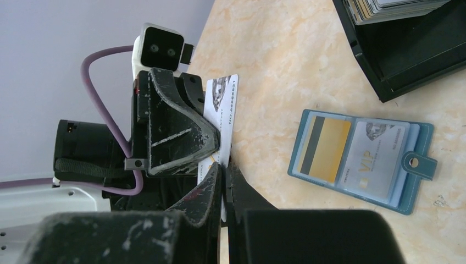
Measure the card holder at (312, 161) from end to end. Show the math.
Actual span ≈ 16.9 cm
Edges: (296, 138), (434, 173)
Span in pixels = √((434 - 296)² + (173 - 138)²) = 142 px
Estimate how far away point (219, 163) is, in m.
0.145
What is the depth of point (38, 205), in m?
0.315
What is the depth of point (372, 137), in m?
0.287
